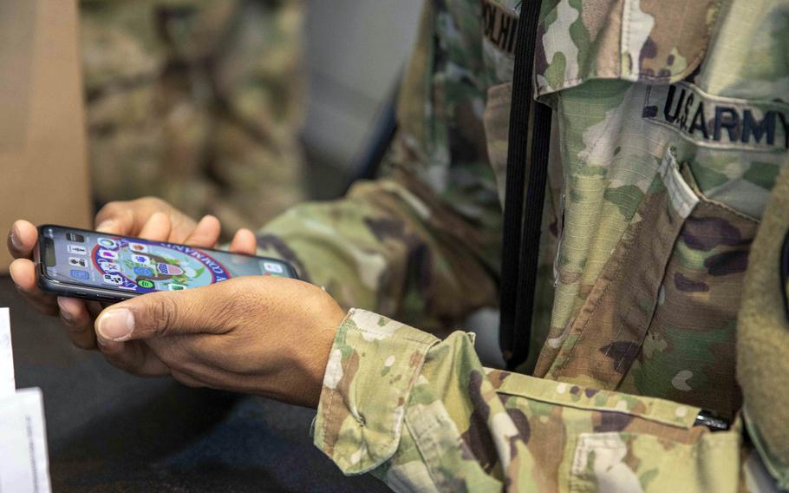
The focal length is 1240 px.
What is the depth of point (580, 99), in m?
0.673
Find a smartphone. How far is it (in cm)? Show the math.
Location: (136, 264)
Edge pixels: (37, 261), (295, 272)
Apparent span = √((295 - 37)² + (272 - 261)²) = 258 px
Real span ≈ 14.4 cm
Distance from the camera = focal length × real span / apparent span = 1240 × 14.4 / 258 = 69.2 cm
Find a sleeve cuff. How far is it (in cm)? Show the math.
Location: (367, 389)
Edge pixels: (344, 472), (387, 319)
Apparent span = √((387 - 344)² + (472 - 319)²) = 159 px
Real span ≈ 8.3 cm
Distance from the camera = focal length × real span / apparent span = 1240 × 8.3 / 159 = 64.7 cm
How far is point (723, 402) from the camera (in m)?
0.683
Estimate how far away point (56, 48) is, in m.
0.883
